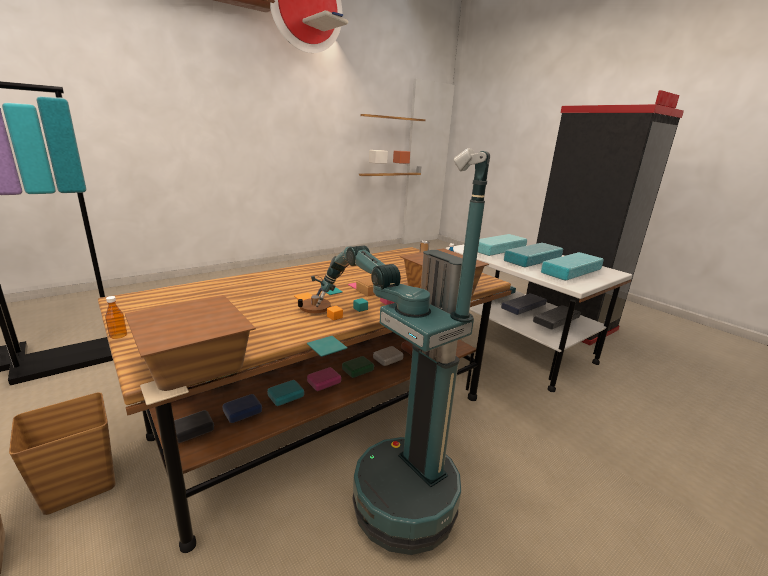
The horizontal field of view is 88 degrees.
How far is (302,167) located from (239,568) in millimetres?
4774

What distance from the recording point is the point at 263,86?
15.994ft

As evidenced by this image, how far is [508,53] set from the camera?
18.982ft

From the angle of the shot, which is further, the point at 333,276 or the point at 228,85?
the point at 228,85

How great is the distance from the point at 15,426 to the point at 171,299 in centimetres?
90.1

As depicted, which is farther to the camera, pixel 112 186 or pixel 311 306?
pixel 112 186

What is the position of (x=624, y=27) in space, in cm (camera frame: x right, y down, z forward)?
(277.0, -300.1, 460.2)

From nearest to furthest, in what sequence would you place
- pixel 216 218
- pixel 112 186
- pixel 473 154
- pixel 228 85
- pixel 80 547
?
pixel 473 154, pixel 80 547, pixel 112 186, pixel 228 85, pixel 216 218

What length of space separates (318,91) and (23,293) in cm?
406.8

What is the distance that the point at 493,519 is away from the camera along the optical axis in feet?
6.671

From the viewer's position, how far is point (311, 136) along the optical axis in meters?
5.450

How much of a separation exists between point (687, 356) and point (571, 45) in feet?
13.097

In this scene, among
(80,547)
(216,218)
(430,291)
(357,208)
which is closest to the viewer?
(430,291)

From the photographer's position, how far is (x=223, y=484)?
214.3 centimetres

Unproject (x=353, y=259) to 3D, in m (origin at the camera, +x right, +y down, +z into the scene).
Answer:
(-0.135, -0.127, 1.774)

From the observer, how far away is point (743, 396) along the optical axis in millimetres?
3184

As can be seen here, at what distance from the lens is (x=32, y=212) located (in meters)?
3.943

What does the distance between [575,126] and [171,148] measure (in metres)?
4.210

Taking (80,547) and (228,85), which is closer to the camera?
(80,547)

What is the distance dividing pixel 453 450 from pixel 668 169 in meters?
4.178

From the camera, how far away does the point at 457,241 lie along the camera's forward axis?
7.114 m

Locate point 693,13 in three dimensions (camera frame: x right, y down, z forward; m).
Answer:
(3.180, -2.820, 4.105)

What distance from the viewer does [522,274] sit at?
3083mm
